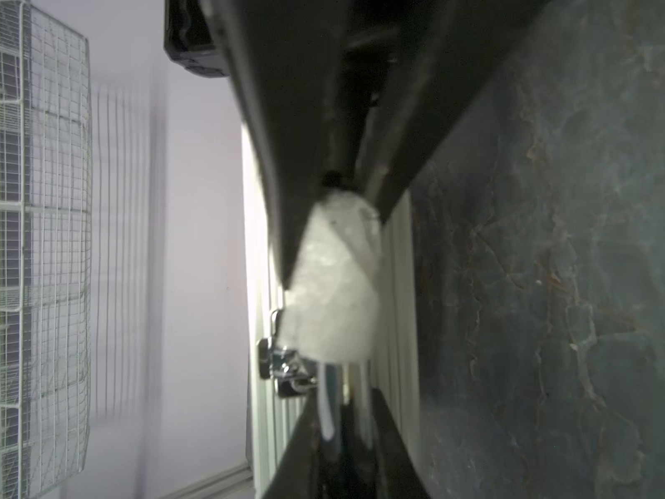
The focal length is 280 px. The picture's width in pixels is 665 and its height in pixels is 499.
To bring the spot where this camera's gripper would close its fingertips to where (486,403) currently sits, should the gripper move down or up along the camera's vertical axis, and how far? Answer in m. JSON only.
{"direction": "down", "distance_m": 0.046}

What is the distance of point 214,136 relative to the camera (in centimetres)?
58.3

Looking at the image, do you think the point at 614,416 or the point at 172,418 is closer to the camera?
the point at 614,416

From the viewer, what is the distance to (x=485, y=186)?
0.18m

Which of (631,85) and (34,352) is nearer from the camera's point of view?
(631,85)

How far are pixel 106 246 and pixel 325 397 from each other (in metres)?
0.60

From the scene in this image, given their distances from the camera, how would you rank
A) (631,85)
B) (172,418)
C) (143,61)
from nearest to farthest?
(631,85) < (143,61) < (172,418)

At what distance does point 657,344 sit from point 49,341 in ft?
1.84

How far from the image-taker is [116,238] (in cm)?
51.9

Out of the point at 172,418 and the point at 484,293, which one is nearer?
the point at 484,293

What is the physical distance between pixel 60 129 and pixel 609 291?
1.798ft

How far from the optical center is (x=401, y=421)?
100 millimetres

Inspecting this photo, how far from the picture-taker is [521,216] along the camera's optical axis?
16.5cm

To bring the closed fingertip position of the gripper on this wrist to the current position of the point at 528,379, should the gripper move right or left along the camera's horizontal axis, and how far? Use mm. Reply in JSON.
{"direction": "right", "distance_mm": 113}

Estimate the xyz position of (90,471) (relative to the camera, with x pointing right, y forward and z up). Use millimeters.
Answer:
(-440, 522, -379)

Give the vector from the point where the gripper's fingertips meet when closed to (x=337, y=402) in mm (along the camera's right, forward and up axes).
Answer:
(-1, -24, 13)

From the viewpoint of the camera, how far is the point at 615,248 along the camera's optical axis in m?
0.13

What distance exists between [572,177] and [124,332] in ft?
2.21

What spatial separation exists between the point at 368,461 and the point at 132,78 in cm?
66.9

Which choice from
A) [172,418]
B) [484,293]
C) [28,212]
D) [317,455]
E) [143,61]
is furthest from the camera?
[172,418]

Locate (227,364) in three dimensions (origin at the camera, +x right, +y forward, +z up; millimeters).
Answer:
(-231, 628, -238)

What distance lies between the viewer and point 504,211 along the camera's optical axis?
0.17 metres

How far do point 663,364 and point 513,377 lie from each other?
0.07 metres

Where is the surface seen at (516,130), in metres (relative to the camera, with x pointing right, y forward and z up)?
(0.113, 0.167, 0.068)

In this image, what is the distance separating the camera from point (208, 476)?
2.045 ft

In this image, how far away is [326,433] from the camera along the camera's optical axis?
7.3 centimetres

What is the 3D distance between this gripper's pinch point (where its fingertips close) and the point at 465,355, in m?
0.14
